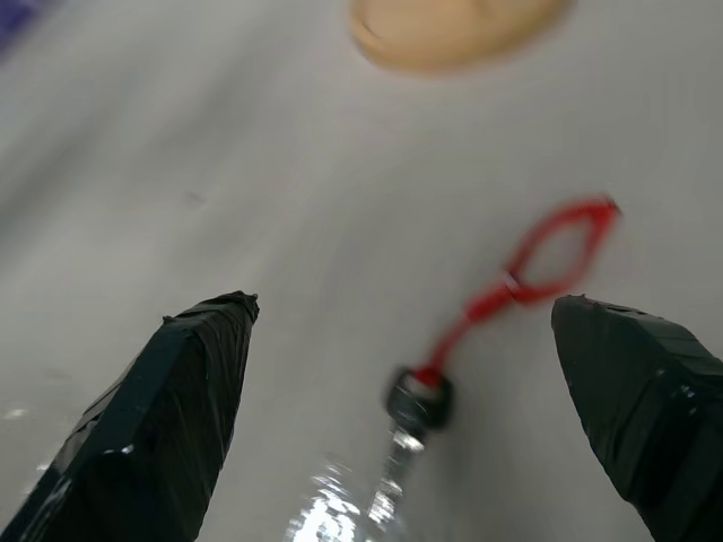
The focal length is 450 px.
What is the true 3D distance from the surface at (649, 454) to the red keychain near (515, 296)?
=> 88 mm
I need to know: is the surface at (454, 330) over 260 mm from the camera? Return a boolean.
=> false
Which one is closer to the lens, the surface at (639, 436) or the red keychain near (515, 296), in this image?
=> the surface at (639, 436)
